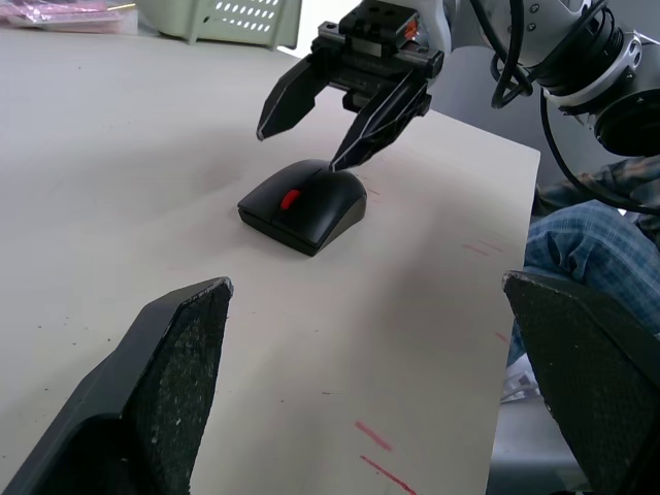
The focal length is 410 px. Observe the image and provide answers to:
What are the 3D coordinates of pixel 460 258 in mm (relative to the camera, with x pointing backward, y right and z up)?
(-292, 94, -6)

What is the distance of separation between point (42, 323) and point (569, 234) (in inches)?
33.24

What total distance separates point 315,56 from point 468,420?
208 millimetres

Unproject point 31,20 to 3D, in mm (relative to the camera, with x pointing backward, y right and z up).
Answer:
(-464, -344, 266)

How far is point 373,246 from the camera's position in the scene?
0.891ft

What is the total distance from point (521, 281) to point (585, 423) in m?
0.034

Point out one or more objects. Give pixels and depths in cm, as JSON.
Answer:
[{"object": "smooth black mouse cover", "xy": [332, 195], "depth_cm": 25.2}]

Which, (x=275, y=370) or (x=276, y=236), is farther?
(x=276, y=236)

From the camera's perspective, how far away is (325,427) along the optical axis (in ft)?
0.492

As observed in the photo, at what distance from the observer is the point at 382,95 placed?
21.0cm

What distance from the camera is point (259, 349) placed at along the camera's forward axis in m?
0.172

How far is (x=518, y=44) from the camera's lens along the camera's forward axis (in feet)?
0.764

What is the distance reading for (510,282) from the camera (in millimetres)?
102

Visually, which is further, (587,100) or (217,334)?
(587,100)

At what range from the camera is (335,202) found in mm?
249

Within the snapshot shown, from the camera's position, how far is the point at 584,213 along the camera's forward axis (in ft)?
2.526

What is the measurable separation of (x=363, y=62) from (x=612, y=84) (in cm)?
18.7

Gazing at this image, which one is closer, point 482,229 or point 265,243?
point 265,243
